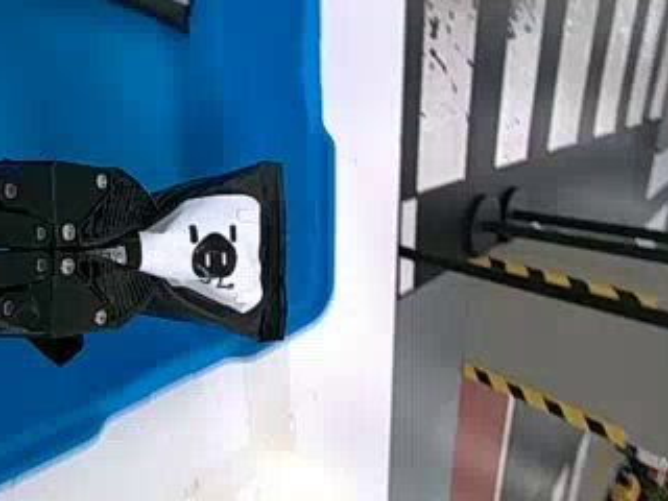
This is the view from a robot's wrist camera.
Roughly how far is point 506,335 from point 470,320 in the actual scene in feet? 0.7 feet
Does point 11,109 or point 358,32 sit farther from the camera? point 358,32
Give me the difference in range between point 470,320 and point 40,55, the first being farther. [feet] 7.7 feet
Checking: how far is point 558,28 from my camera right now in feet? 8.7 feet
What distance is point 581,353 from the camera at in feet? 7.3 feet
